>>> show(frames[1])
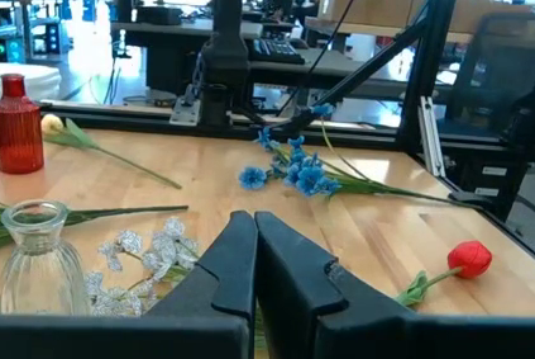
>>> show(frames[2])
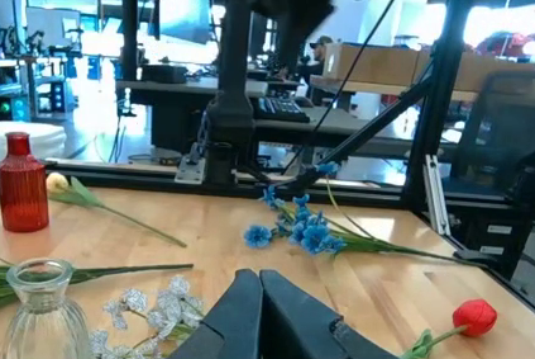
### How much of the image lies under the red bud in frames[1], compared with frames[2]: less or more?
More

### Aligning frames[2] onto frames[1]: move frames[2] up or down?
Up

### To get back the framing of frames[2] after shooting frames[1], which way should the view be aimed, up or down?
Up

